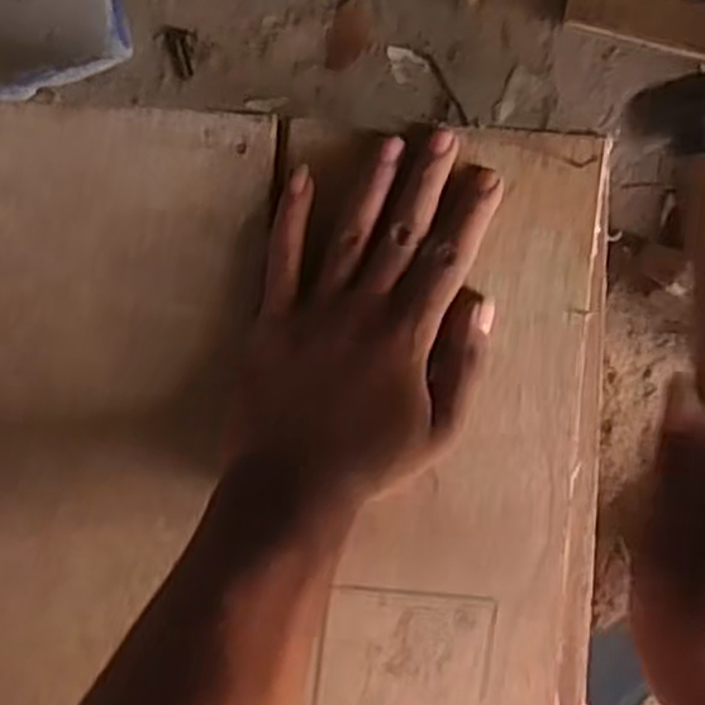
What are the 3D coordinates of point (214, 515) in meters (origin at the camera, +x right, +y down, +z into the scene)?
(-0.052, 0.062, 0.392)

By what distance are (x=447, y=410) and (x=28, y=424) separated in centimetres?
18.7

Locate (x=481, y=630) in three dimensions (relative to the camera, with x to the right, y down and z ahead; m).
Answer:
(0.062, 0.128, 0.461)

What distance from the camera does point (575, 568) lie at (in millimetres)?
456

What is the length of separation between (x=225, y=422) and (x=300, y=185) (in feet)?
0.371

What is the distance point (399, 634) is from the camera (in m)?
0.463

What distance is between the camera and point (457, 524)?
1.487 ft

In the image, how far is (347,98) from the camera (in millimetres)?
934

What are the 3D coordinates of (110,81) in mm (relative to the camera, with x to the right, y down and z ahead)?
(-235, -267, 932)

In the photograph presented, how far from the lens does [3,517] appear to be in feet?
1.508

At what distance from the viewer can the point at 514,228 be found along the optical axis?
43.1cm

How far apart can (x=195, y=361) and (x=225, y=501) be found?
0.077 metres

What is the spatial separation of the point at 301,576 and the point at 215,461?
110mm

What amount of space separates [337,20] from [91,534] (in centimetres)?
62.2

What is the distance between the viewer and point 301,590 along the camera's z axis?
0.352 meters

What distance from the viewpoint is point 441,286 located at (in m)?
0.416

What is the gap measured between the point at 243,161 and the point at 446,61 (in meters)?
0.549

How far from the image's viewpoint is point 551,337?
437mm
